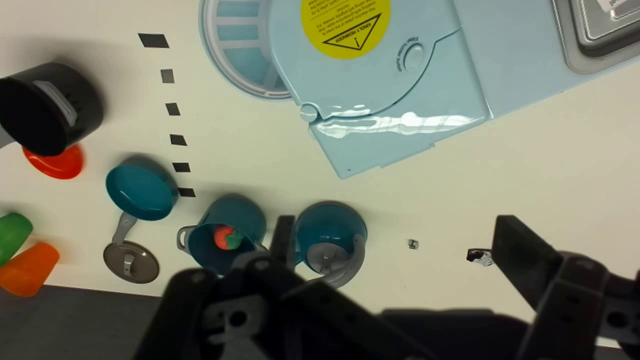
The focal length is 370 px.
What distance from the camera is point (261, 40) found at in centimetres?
31.8

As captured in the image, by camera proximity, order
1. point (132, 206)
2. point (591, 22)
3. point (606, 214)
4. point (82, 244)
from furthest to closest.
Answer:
point (82, 244) > point (132, 206) > point (606, 214) > point (591, 22)

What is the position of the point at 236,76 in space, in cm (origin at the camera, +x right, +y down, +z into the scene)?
(-7.5, -9.1, 32.1)

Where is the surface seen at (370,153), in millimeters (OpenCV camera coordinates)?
(43, -25, 325)

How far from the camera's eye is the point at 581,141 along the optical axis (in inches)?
20.08

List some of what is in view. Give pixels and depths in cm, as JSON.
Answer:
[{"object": "yellow sticker", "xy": [345, 25], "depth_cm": 27.5}, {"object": "small round button", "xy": [413, 57], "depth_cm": 28.0}, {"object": "teal kettle", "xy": [327, 225], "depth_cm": 57.2}]

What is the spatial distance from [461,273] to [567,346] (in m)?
0.64

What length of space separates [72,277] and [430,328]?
90.4 cm

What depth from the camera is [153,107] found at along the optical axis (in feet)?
1.80

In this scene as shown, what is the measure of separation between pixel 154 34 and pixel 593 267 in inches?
21.17

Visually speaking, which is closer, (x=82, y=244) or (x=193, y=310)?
(x=193, y=310)

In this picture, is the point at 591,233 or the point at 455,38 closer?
the point at 455,38

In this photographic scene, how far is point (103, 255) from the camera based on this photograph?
0.72 metres

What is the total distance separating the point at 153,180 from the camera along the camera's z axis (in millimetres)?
609

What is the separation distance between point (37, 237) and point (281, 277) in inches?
32.76

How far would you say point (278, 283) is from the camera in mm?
106

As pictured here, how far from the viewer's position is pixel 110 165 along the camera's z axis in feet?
2.02

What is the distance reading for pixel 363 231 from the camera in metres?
0.60
